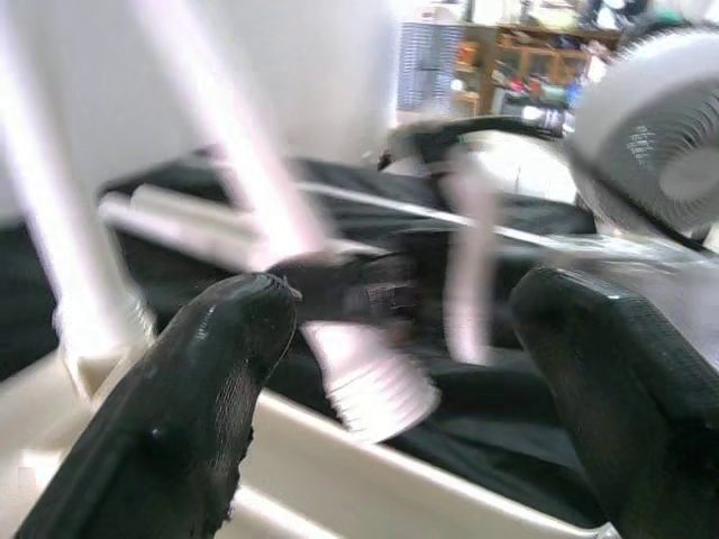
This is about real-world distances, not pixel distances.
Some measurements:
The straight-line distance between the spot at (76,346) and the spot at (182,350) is 25.1 centimeters.
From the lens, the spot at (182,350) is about 6.4 centimeters away.
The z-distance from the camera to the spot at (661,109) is 17.9 centimeters.
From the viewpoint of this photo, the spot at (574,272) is 8.9 centimeters away.
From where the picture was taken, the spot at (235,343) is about 7.1 centimeters away.
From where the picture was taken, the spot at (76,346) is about 26.7 centimeters away.
